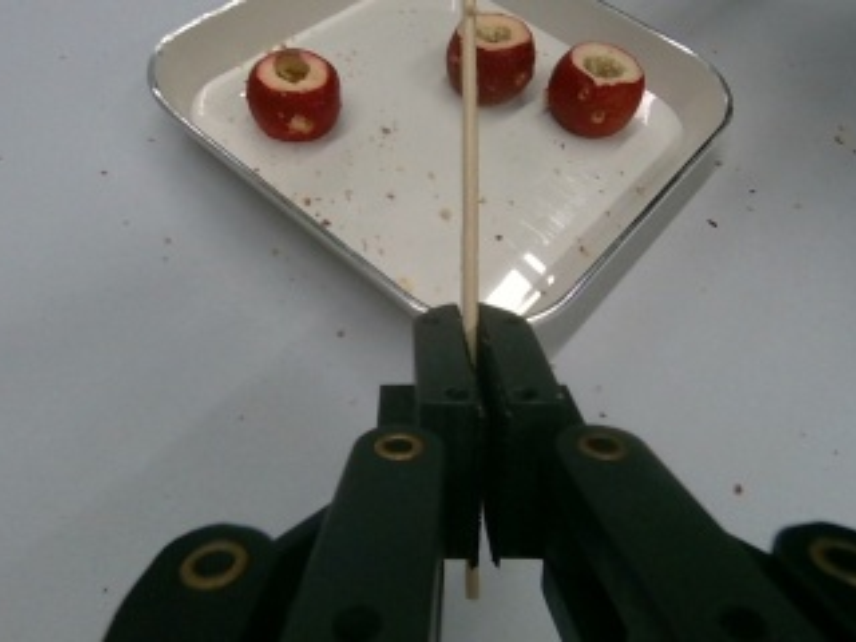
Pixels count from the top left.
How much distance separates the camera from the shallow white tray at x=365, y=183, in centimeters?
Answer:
17.9
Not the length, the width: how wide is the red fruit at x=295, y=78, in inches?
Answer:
1.1
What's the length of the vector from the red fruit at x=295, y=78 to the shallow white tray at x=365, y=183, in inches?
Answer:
1.6
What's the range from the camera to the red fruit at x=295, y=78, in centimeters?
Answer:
18.1
